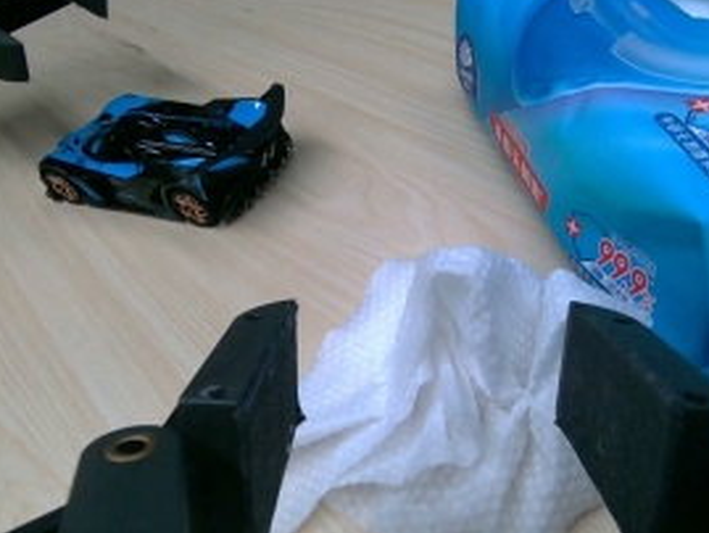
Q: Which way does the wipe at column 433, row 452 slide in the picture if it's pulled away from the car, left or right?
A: right
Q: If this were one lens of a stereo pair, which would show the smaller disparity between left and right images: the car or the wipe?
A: the car
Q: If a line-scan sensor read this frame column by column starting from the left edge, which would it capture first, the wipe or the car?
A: the car
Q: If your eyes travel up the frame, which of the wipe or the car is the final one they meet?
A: the car
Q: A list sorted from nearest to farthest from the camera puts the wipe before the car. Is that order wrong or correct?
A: correct
